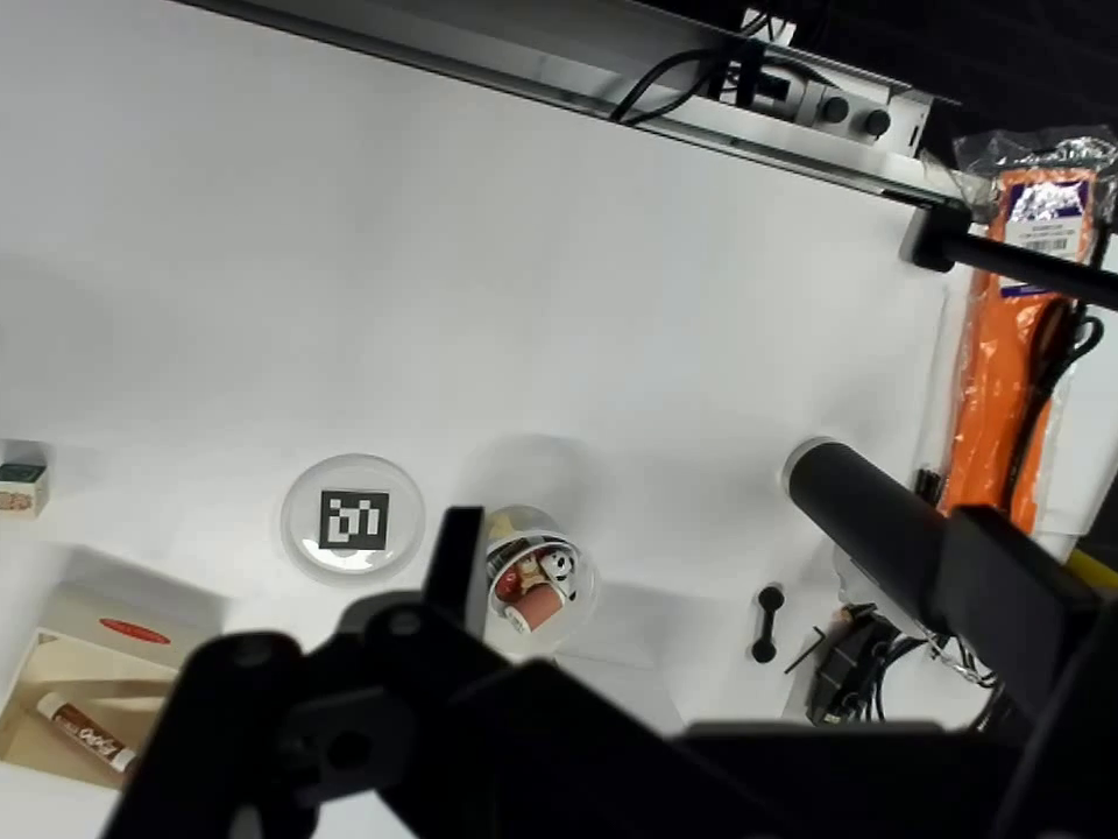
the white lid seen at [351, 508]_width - 12 cm
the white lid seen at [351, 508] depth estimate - 72 cm
